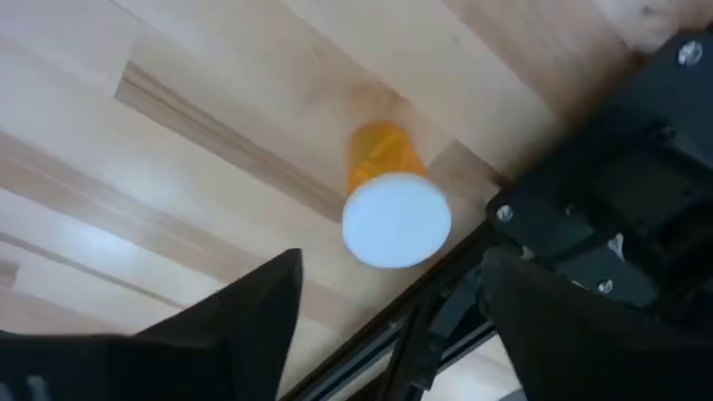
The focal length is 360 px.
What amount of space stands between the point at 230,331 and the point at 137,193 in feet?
0.620

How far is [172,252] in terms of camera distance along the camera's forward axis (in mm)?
239

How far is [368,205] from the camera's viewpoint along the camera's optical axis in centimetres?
14.7

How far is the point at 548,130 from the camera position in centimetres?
20.6

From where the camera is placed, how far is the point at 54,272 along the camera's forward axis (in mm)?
242

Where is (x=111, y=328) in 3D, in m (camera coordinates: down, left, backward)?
(0.099, 0.195, -0.280)

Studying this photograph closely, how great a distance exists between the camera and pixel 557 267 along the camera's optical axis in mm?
226

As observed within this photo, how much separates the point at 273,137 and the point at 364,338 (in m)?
0.178

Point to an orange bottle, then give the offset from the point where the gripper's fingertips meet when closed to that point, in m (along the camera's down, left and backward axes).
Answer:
(389, 192), offset (-0.023, -0.001, -0.035)

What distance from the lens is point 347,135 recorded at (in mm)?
199

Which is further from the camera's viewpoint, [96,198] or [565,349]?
[96,198]

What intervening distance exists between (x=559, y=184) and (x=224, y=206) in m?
0.194

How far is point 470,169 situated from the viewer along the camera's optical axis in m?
0.217

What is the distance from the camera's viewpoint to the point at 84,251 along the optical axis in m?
0.233

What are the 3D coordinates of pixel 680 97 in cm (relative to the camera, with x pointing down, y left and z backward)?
(-5.0, -15.4, -17.2)

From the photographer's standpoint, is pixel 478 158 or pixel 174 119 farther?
pixel 478 158

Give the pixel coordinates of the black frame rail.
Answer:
[603, 251]

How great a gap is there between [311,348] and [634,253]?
9.71 inches

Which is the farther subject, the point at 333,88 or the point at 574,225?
the point at 574,225
